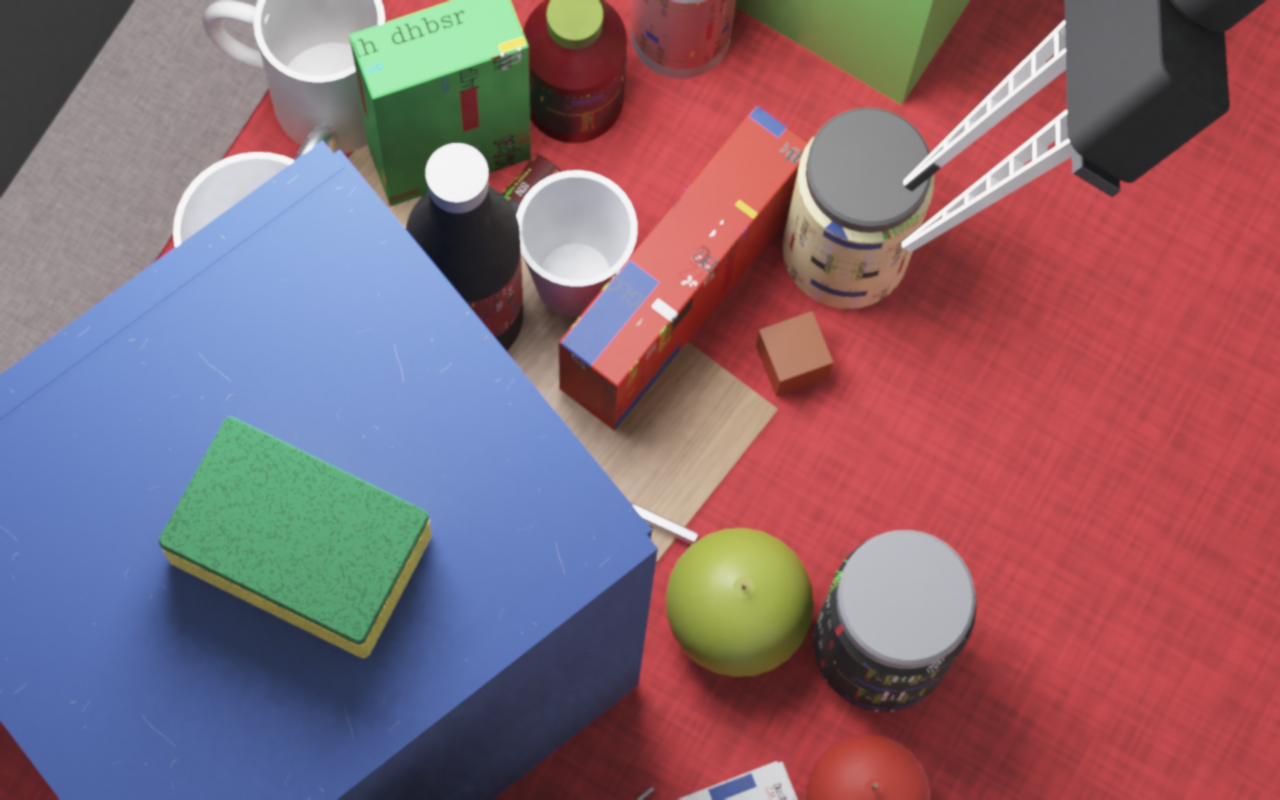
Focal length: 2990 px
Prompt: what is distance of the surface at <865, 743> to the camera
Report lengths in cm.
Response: About 158 cm.

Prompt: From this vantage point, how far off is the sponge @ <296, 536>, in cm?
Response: About 127 cm.

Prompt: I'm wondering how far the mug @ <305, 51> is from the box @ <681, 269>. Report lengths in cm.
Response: About 28 cm.

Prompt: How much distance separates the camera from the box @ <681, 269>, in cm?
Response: About 160 cm.

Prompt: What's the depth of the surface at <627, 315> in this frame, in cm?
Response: About 159 cm.

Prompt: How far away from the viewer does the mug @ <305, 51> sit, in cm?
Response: About 172 cm.

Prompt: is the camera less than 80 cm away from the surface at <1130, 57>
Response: No.

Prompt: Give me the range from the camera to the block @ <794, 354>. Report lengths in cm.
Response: About 165 cm.

